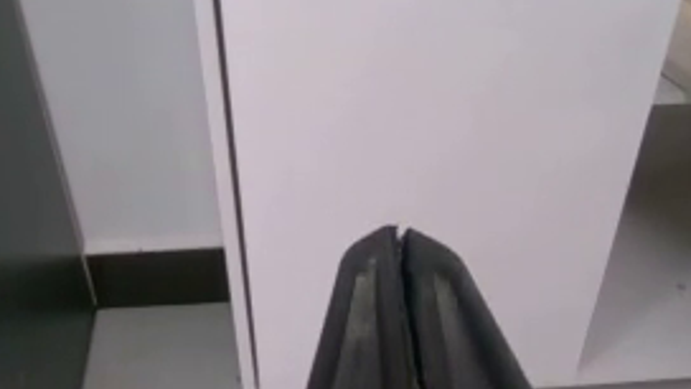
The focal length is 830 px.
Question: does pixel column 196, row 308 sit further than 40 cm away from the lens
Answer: yep

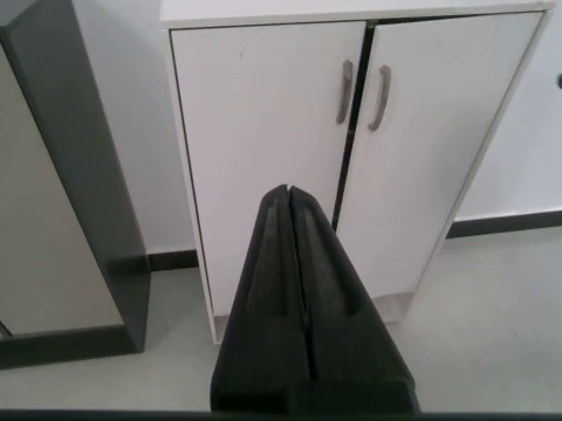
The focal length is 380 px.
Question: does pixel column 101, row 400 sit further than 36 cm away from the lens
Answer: yep

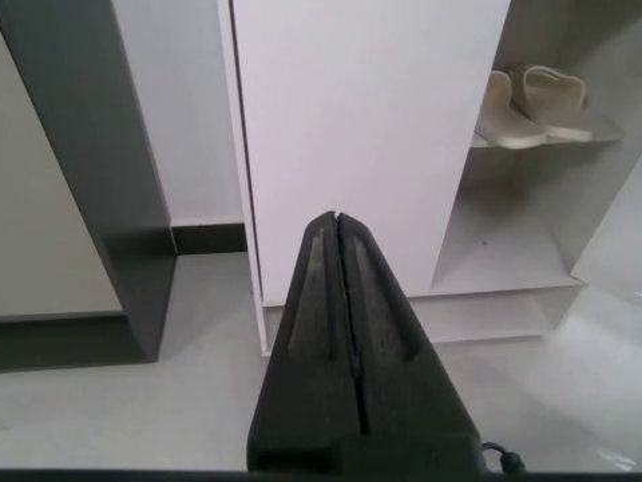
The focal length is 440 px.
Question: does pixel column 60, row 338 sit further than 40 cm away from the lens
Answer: yep

